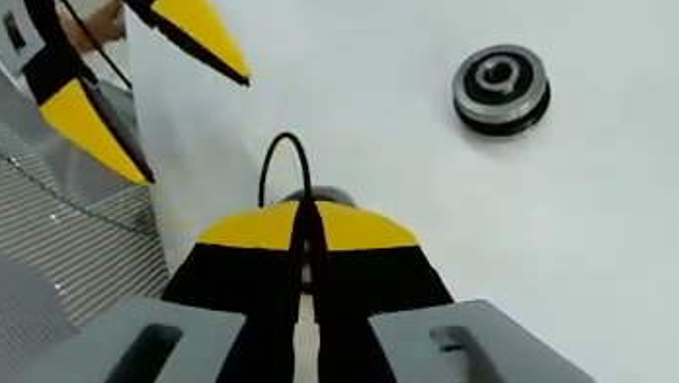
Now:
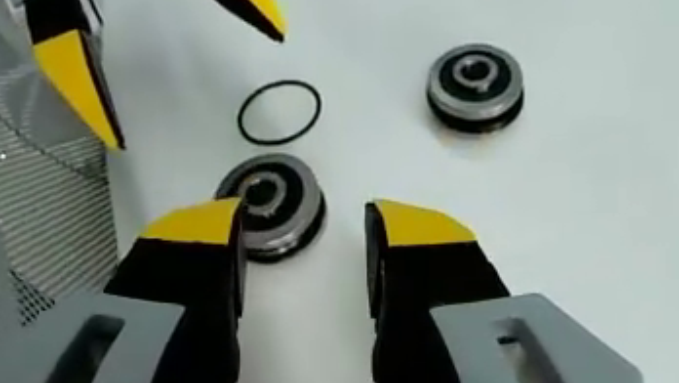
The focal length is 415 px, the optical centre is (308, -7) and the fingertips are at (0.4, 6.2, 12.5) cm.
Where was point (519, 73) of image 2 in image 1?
[542, 67]
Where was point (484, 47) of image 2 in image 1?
[504, 48]
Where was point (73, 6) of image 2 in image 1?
[75, 65]
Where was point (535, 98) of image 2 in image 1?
[561, 88]
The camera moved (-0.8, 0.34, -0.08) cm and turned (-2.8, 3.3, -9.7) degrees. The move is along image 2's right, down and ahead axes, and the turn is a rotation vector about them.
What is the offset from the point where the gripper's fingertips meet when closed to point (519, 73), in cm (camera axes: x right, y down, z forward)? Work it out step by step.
In image 1: (542, 67)
Lens distortion: too large to triangulate
Estimated depth: about 15.1 cm
Right of the camera: about 8.6 cm
Down from the camera: about 3.2 cm
Offset = (right, down, depth) - fingertips = (8.6, 3.2, 15.1) - (0.4, 6.2, 12.5) = (8.2, -3.0, 2.6) cm
Between the fingers? no
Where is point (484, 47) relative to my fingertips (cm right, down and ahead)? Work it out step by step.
In image 1: (504, 48)
Lens distortion: too large to triangulate
Estimated depth: about 17.1 cm
Right of the camera: about 7.8 cm
Down from the camera: about 2.4 cm
Offset = (right, down, depth) - fingertips = (7.8, 2.4, 17.1) - (0.4, 6.2, 12.5) = (7.4, -3.8, 4.6) cm
Between the fingers? no
